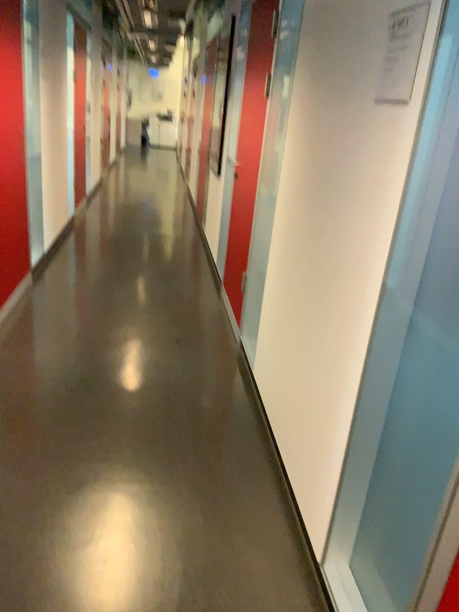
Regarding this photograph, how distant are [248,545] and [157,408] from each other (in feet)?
3.00

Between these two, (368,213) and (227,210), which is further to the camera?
(227,210)

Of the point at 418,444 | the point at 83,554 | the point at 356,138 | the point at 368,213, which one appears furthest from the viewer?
the point at 83,554

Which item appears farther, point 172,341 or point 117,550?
point 172,341

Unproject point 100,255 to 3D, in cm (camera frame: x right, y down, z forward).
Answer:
(-121, -41, 480)

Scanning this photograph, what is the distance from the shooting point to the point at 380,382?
1.40m

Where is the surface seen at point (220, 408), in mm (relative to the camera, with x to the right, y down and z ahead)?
(-45, 562, 2611)

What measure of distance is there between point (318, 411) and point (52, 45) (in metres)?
3.93

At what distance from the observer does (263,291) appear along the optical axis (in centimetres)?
267

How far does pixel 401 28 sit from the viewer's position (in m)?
1.26

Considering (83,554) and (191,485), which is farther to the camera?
(191,485)

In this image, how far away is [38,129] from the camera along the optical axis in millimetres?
3842

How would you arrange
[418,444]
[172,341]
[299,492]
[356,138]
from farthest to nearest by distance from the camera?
[172,341] > [299,492] > [356,138] > [418,444]

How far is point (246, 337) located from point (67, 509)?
4.64ft

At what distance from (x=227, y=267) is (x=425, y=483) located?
8.71 feet

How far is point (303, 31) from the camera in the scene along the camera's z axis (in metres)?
2.12

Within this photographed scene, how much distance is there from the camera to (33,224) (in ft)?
12.5

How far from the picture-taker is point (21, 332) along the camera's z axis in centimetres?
314

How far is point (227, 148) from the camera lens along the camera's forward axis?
4156mm

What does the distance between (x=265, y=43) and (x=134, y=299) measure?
2.00m

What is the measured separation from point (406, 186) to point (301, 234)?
0.81 m

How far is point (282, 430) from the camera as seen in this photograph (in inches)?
81.7

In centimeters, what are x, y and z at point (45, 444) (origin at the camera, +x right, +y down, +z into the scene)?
(-79, 63, 219)
